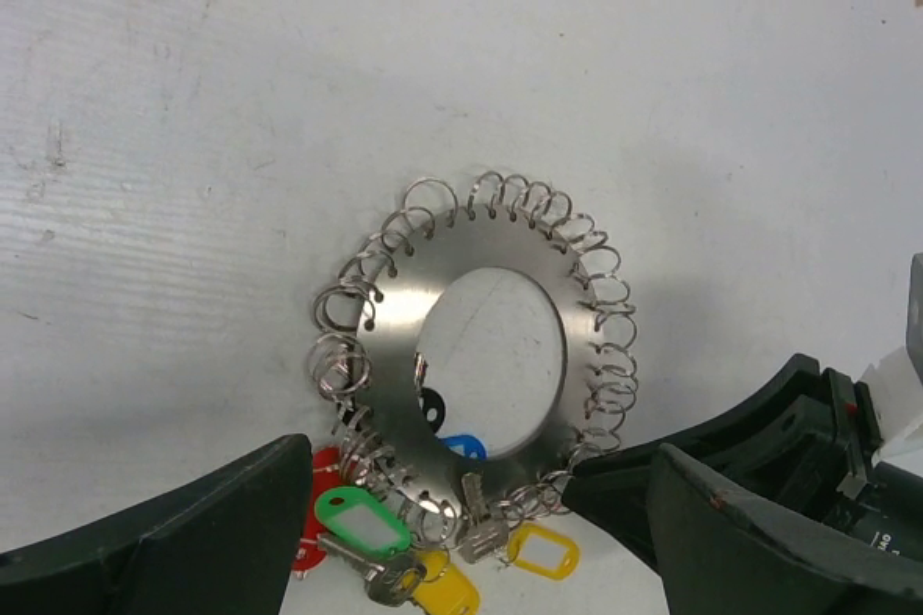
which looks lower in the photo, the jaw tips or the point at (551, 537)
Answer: the point at (551, 537)
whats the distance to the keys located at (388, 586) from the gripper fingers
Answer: 13.2 centimetres
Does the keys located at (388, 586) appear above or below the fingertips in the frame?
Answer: below
